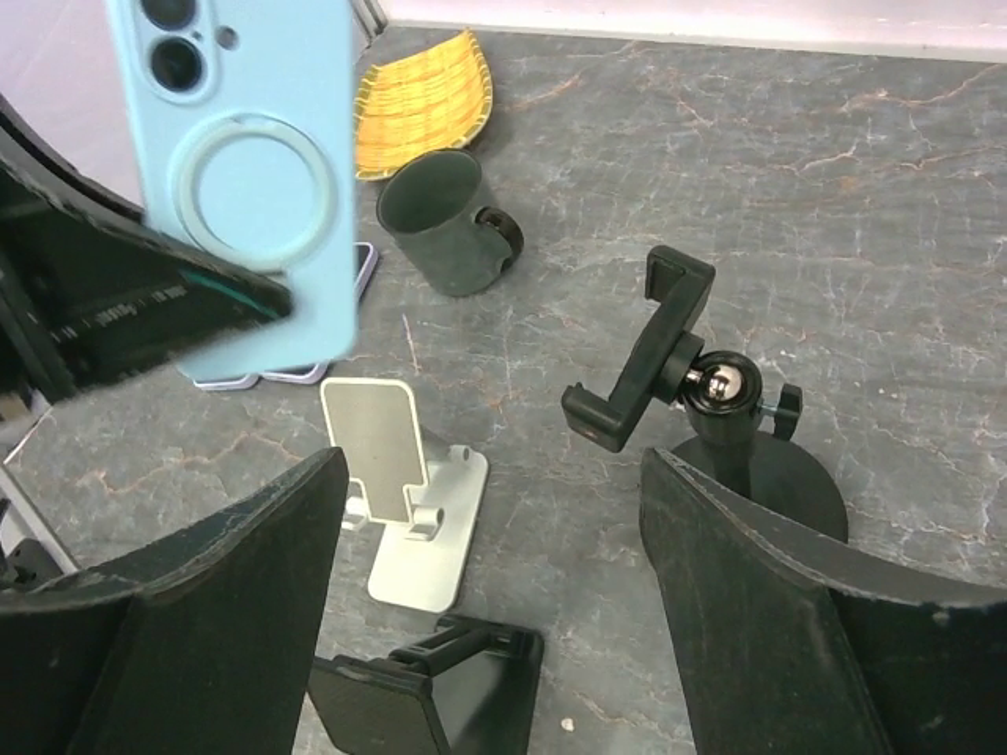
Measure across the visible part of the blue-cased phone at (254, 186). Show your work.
Physical span ≈ 7.2 cm
Endpoints: (142, 190), (353, 183)
Span in the image = √((353 - 142)² + (190 - 183)²) = 211 px
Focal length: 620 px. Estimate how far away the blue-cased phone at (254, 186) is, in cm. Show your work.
Distance from the camera = focal length · physical span / span in the image = 620 · 7.2 / 211 = 21.2 cm
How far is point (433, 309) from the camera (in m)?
0.530
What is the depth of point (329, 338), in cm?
26.1
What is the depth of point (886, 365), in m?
0.372
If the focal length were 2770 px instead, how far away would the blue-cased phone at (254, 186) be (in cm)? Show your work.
Distance from the camera = focal length · physical span / span in the image = 2770 · 7.2 / 211 = 94.5 cm
